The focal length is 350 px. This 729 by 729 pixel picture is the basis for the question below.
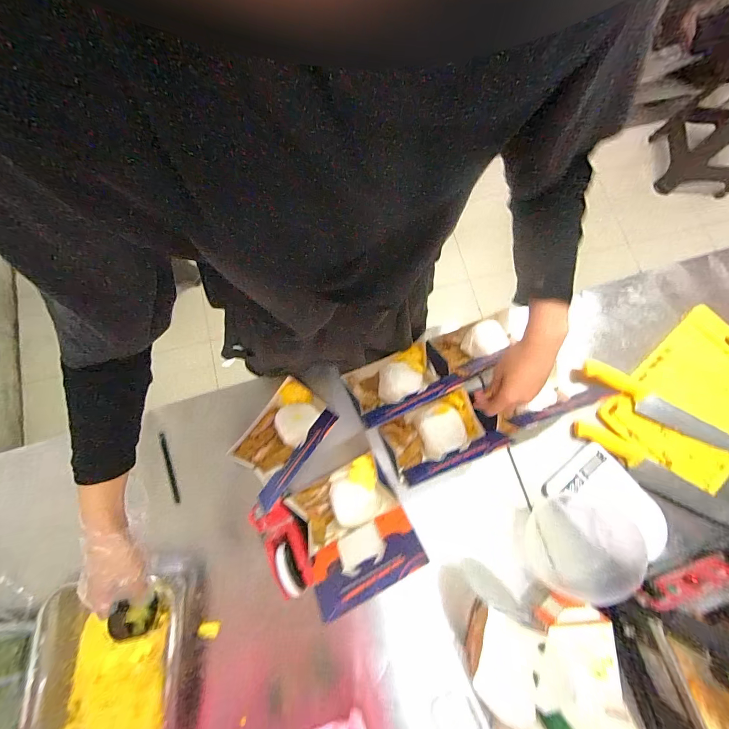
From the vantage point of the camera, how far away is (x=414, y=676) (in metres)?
0.665

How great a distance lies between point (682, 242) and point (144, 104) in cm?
253.4

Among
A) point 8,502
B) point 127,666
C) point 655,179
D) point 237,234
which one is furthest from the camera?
point 655,179

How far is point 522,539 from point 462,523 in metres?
0.108

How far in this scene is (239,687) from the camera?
0.633 meters

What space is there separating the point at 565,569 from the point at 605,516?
119 mm

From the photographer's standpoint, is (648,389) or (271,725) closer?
(271,725)

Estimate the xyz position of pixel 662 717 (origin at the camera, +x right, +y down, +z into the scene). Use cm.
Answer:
(57.8, 68.4, 67.4)

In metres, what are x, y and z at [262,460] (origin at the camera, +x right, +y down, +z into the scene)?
(-0.188, 0.178, 0.642)

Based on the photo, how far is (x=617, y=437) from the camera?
699 millimetres

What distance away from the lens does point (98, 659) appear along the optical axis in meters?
0.563

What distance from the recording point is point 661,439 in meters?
0.697

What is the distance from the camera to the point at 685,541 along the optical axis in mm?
649

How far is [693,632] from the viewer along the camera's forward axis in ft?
1.624

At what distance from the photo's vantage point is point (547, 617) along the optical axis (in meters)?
0.584

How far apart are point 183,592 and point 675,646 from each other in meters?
0.769

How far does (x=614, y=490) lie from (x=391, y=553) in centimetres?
43.6

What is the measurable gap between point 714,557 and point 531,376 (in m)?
0.539

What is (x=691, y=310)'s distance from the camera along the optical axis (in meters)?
0.784

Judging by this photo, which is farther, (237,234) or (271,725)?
(271,725)

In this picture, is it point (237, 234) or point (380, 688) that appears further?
point (380, 688)

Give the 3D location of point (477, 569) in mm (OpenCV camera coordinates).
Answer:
(211, 382, 649)

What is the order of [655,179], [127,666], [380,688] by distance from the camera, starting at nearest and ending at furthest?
[127,666]
[380,688]
[655,179]
